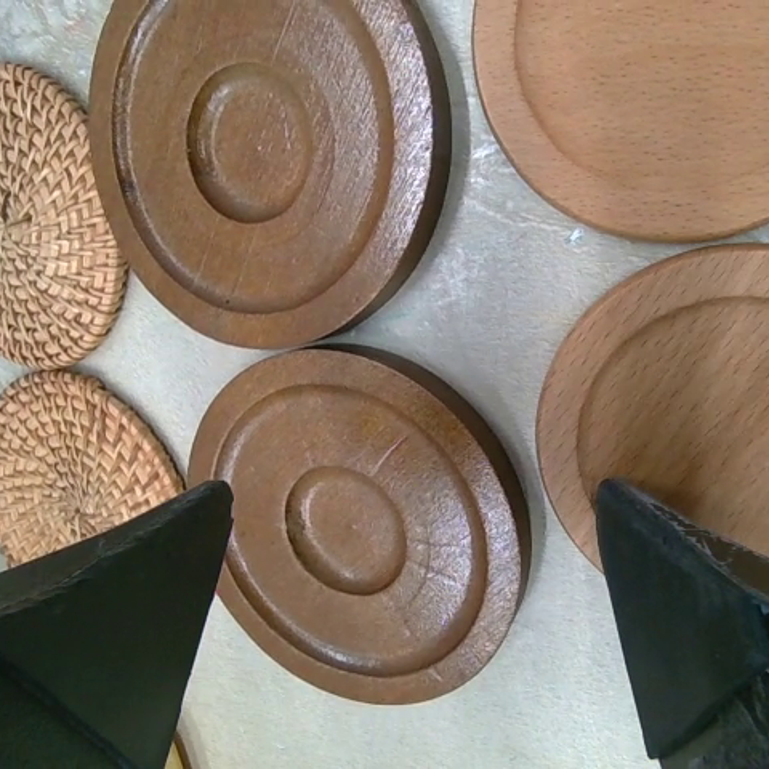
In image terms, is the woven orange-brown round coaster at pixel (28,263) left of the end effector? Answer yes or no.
yes

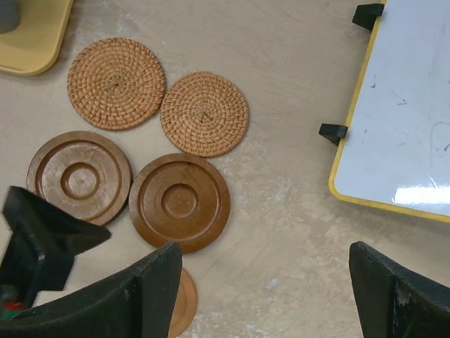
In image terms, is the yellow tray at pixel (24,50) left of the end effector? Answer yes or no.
yes

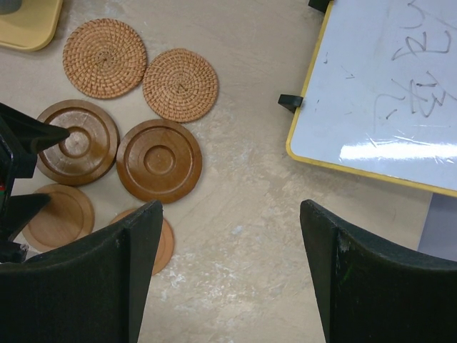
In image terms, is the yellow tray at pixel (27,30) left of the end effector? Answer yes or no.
yes

